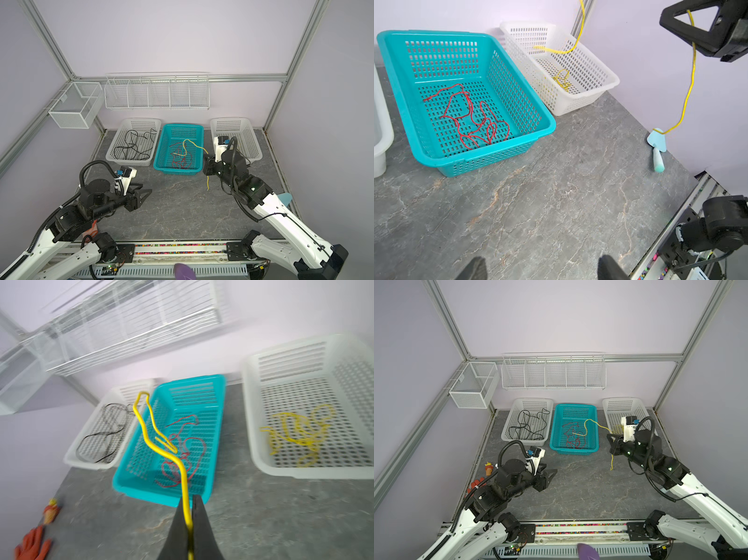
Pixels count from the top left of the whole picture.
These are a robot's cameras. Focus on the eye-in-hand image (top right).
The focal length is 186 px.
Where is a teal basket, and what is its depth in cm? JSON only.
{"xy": [431, 34], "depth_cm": 43.5}
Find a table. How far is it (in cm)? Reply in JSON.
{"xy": [529, 213], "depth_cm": 38.2}
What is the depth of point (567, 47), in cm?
68.2
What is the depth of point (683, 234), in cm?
43.7
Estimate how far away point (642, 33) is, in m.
0.653
